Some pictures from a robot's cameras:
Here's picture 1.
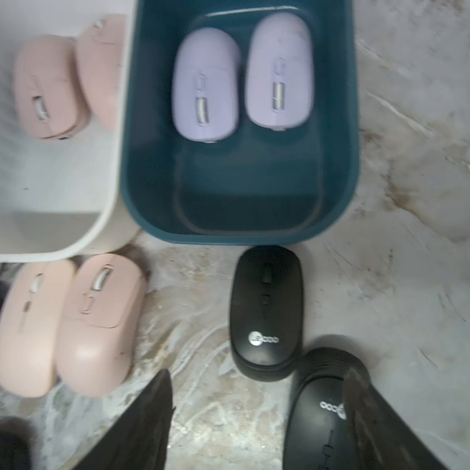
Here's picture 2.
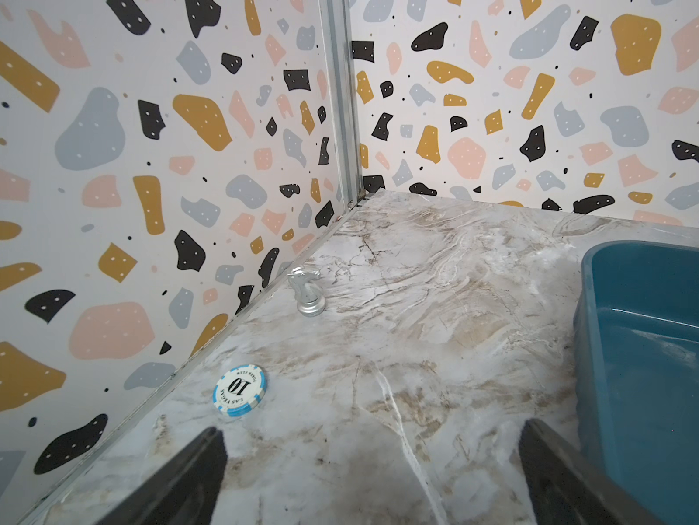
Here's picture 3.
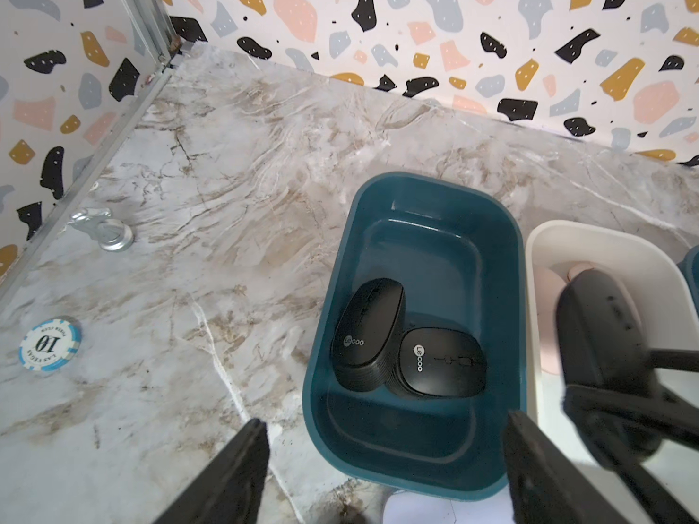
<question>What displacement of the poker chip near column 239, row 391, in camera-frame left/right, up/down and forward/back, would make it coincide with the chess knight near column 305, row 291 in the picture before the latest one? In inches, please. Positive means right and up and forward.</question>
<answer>[1.6, 2.7, 2.1]</answer>
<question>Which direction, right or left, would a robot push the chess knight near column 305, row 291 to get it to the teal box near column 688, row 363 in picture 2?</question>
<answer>right</answer>
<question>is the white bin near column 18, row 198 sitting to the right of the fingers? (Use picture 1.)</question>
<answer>nope</answer>
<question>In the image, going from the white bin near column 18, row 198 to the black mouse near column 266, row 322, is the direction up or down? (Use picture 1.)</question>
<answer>down</answer>
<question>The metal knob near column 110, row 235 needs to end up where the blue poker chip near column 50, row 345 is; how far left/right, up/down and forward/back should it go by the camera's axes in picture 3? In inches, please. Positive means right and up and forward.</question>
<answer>[-0.9, -3.4, -1.2]</answer>
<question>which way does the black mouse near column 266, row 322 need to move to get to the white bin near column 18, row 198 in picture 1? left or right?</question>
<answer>left</answer>
